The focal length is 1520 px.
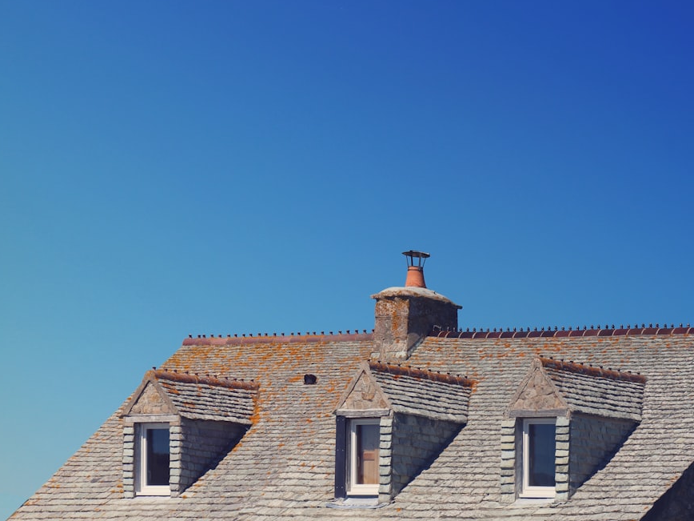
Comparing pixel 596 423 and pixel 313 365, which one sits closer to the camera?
pixel 596 423

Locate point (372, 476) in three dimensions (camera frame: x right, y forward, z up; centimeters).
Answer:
(50, 3025, -430)

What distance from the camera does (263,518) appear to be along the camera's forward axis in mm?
30117

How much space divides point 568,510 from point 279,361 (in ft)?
37.2

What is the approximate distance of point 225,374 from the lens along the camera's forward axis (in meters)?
36.9

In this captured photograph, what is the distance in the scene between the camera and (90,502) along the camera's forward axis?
33.4m

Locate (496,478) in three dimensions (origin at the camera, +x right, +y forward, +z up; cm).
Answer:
(288, 2914, -418)

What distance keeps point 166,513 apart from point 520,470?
7882 millimetres

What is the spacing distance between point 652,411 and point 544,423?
2.47 m

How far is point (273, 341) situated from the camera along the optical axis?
3832cm

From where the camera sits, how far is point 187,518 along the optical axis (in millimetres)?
31441

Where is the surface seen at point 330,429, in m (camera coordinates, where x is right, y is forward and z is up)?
(-0.35, 32.86, -3.65)

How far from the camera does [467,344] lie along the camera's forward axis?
35339 millimetres

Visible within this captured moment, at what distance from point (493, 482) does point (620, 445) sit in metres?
2.58

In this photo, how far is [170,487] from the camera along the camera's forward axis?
107 ft

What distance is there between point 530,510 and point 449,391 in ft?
15.2

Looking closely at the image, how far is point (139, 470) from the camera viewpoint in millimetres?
33334

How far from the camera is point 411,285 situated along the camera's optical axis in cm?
3711

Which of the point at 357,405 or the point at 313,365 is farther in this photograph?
the point at 313,365

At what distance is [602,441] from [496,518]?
2.72 m
